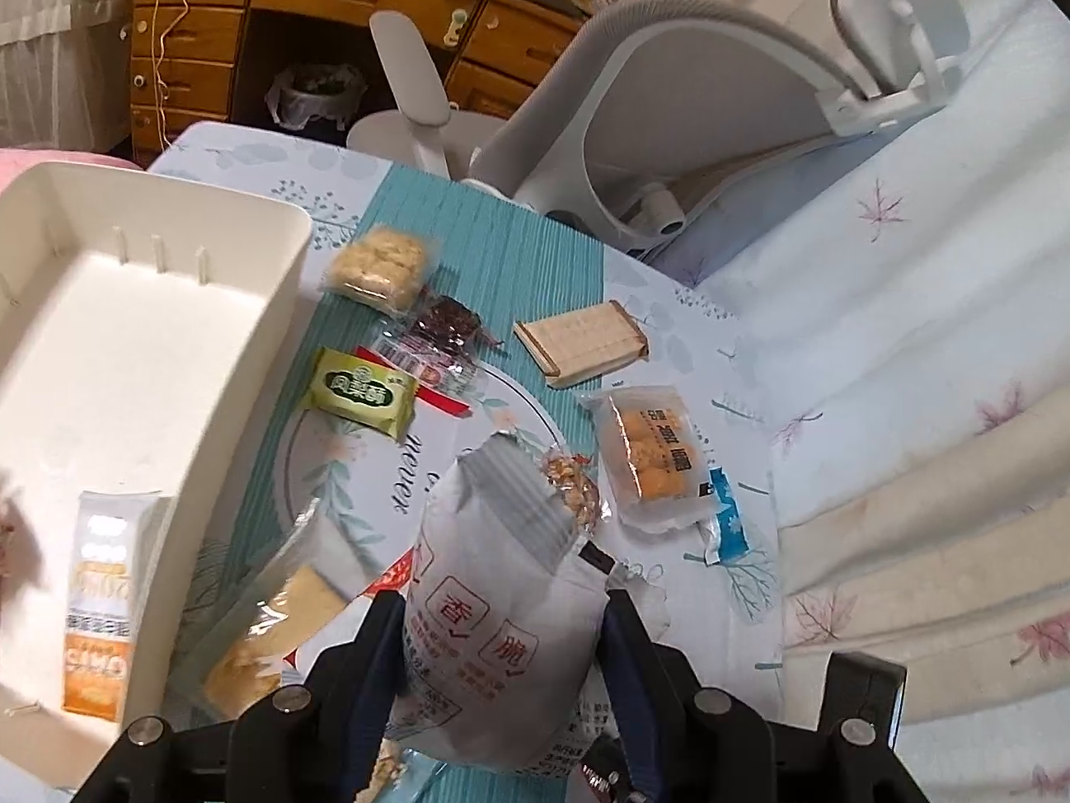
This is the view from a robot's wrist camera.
### How far does the orange-filled pack located at (651, 455) extend at its longest? No need to be exact.
The real-world length of the orange-filled pack located at (651, 455) comes to approximately 11 centimetres.

### What's the camera's distance to the orange-filled pack located at (651, 455)? No need to be exact.
The orange-filled pack located at (651, 455) has a depth from the camera of 34 centimetres.

